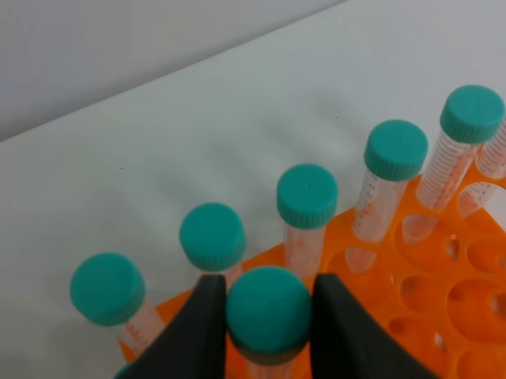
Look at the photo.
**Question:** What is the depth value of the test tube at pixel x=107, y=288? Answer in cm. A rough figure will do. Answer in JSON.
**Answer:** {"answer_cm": 13}

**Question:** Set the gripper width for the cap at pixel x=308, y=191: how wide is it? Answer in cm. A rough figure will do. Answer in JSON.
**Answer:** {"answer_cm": 2}

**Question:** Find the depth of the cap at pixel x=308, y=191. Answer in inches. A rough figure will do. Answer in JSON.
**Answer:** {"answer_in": 6}

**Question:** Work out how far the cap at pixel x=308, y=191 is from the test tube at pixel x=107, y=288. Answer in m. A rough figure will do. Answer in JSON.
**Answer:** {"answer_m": 0.07}

